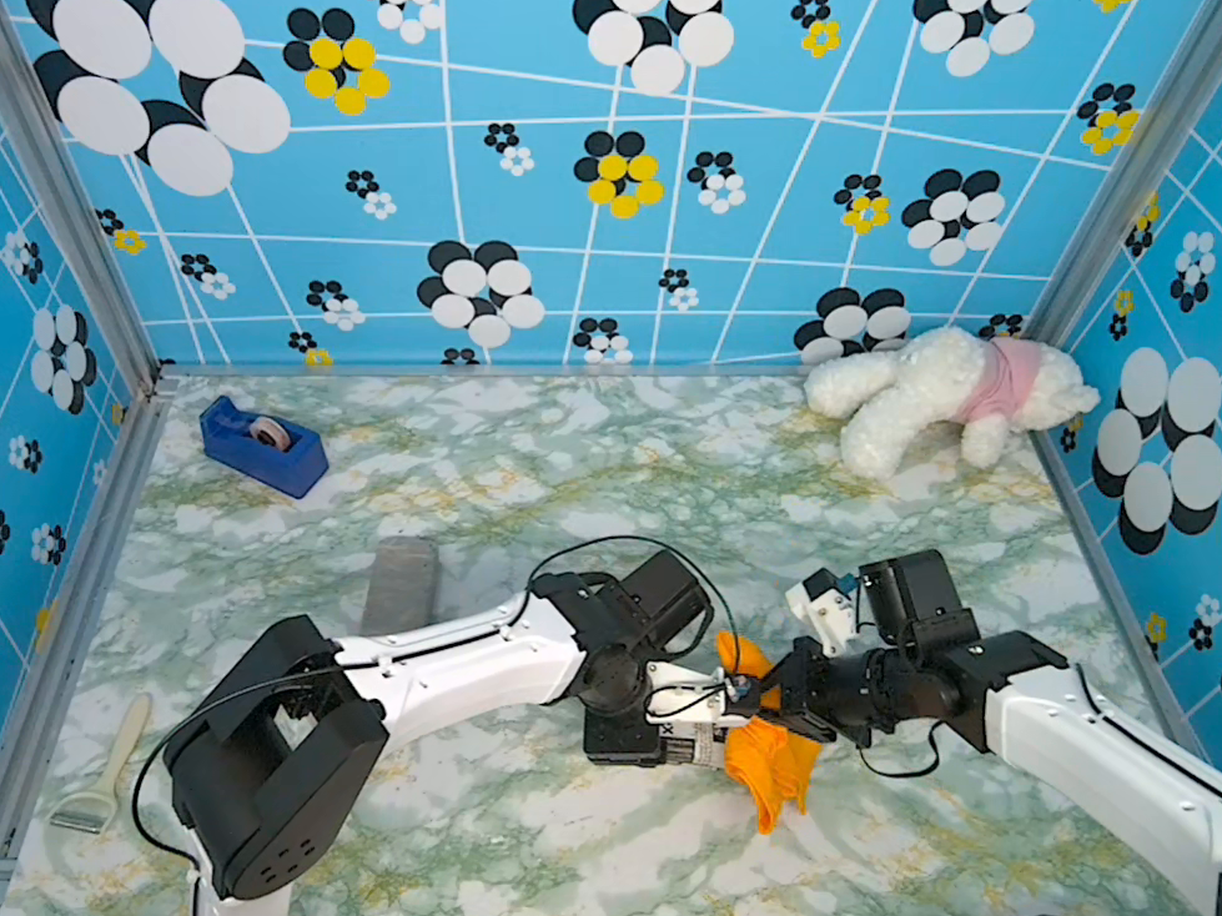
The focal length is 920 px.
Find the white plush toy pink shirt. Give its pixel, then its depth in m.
(985, 388), 1.081 m
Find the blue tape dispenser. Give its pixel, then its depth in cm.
(290, 461), 106.6 cm
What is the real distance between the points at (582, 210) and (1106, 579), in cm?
75.0
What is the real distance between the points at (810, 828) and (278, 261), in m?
0.870
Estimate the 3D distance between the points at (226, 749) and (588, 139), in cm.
76.1
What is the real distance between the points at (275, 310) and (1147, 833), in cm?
103.9
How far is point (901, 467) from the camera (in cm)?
110.3
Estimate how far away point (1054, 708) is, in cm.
57.0
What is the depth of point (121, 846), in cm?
84.8
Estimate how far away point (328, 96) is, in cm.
97.9
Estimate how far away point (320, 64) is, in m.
0.953
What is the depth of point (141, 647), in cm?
97.7
